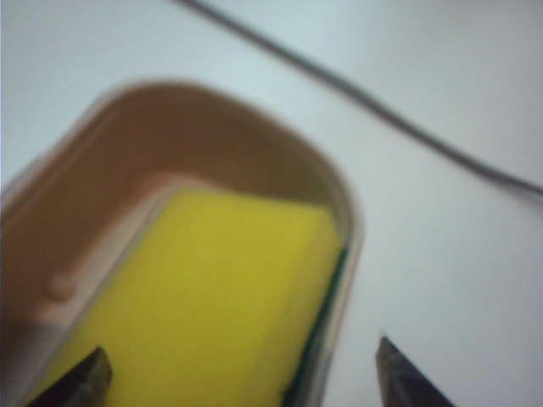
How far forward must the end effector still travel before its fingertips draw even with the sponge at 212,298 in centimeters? 2.4 centimeters
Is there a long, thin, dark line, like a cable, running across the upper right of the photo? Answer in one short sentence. Yes, a thin dark line runs across the upper right.
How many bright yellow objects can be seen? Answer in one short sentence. There is one bright yellow object.
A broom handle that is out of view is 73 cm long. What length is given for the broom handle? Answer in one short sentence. The broom handle is given as 73 cm long.
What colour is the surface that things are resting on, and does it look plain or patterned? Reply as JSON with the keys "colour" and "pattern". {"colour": "light grey", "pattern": "plain"}
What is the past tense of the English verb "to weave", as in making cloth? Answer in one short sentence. The past tense of "to weave" is "wove".
